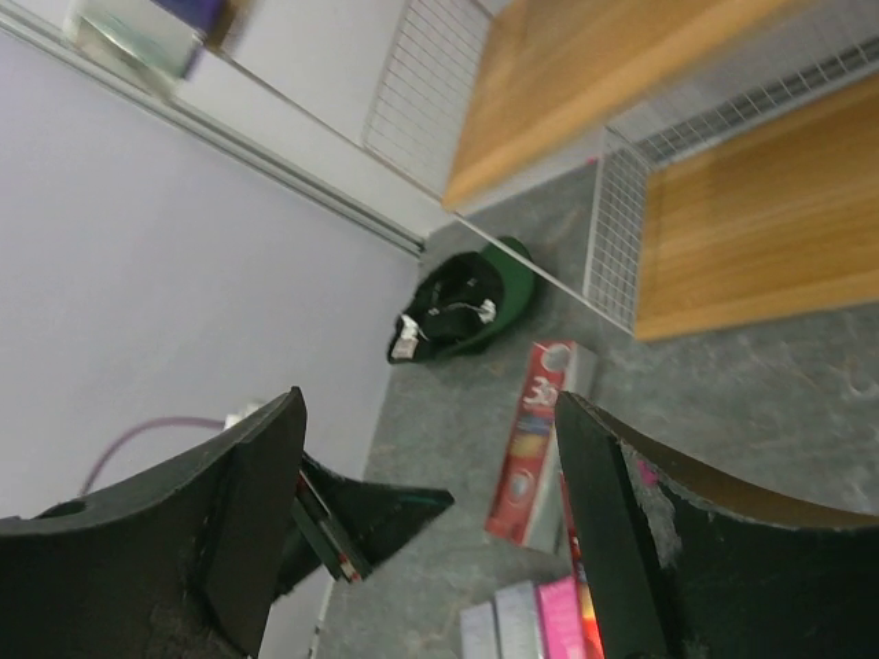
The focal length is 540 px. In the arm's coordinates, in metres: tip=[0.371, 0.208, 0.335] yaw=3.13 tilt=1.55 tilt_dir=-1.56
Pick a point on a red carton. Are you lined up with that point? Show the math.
Red carton: at (526, 508)
Where the gripper would land if it went straight down: (858, 584)
Error right in the picture: about -0.214 m
Error up in the picture: about 0.100 m
Picture right, in the arm's axes = (cos(yaw), sin(yaw)) = (cos(3.13), sin(3.13)) = (-1.000, 0.012)
Picture up, in the arm's axes = (-sin(yaw), cos(yaw)) = (-0.012, -1.000)
Move = error right * picture right + error up * picture up = -0.214 * (-1.000, 0.012) + 0.100 * (-0.012, -1.000) = (0.213, -0.103) m
New position = tip + move = (0.371, 0.208) + (0.213, -0.103) = (0.584, 0.105) m
Length of the move = sqrt(0.213^2 + (-0.103)^2) = 0.237 m
Lined up (within 0.02 m)? 0.237 >= 0.02, so no
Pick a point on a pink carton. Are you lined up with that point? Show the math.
Pink carton: at (559, 604)
Where the gripper would land if it went straight down: (858, 584)
Error right in the picture: about -0.198 m
Error up in the picture: about 0.018 m (as if seen from straight overhead; perspective puts the point's pixel below the landing spot)
Picture right, in the arm's axes = (cos(yaw), sin(yaw)) = (cos(3.13), sin(3.13)) = (-1.000, 0.012)
Picture up, in the arm's axes = (-sin(yaw), cos(yaw)) = (-0.012, -1.000)
Move = error right * picture right + error up * picture up = -0.198 * (-1.000, 0.012) + 0.018 * (-0.012, -1.000) = (0.198, -0.020) m
New position = tip + move = (0.371, 0.208) + (0.198, -0.020) = (0.569, 0.188) m
Length of the move = sqrt(0.198^2 + (-0.020)^2) = 0.199 m
Lined up (within 0.02 m)? 0.199 >= 0.02, so no
